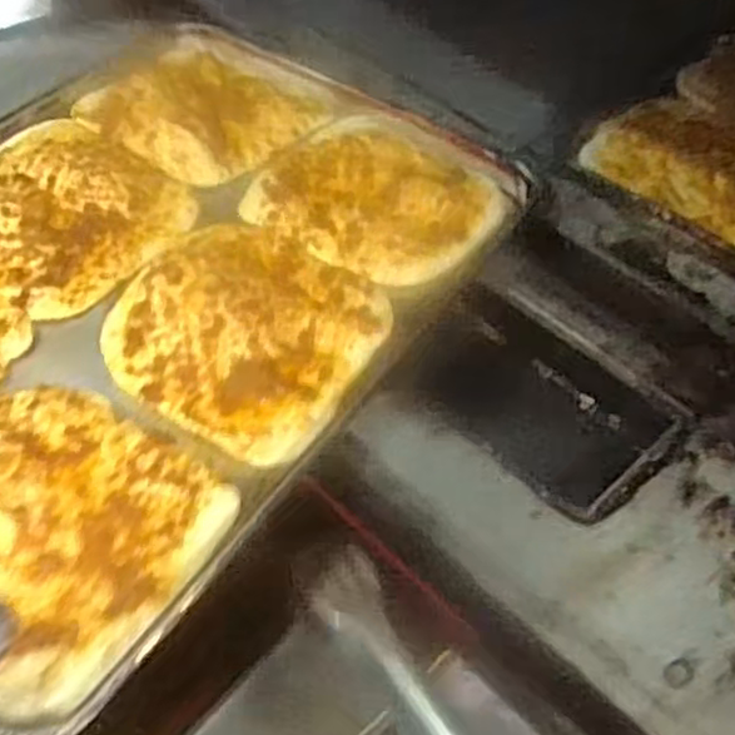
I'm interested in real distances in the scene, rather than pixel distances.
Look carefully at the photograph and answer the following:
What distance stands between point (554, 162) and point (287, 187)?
0.239 metres

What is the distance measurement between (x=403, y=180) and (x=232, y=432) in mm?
304

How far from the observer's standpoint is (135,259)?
0.635 metres

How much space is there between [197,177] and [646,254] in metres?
0.374

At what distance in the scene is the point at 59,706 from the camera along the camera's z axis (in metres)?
0.402

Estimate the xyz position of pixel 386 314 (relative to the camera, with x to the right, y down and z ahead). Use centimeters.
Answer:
(1.2, -3.7, 62.5)

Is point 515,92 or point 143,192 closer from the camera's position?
point 143,192

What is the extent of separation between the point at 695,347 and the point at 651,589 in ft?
0.756

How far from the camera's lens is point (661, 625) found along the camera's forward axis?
1.654 feet

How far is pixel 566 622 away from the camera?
494 mm

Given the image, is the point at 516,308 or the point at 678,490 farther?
the point at 516,308

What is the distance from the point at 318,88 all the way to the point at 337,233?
21.0cm

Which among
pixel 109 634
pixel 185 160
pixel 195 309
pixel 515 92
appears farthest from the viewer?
pixel 515 92

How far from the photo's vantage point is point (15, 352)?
0.555 m

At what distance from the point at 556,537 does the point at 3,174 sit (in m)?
0.500

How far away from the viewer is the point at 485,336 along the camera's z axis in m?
0.677

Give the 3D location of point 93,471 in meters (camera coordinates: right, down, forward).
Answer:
(-0.167, 0.063, 0.498)

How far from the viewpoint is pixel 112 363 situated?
0.558m

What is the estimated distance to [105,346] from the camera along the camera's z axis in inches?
22.42

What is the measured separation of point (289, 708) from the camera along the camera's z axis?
0.696 m

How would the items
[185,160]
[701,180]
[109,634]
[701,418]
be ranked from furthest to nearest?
1. [701,180]
2. [185,160]
3. [701,418]
4. [109,634]

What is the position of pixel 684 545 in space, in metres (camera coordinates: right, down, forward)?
(0.193, 0.111, 0.547)
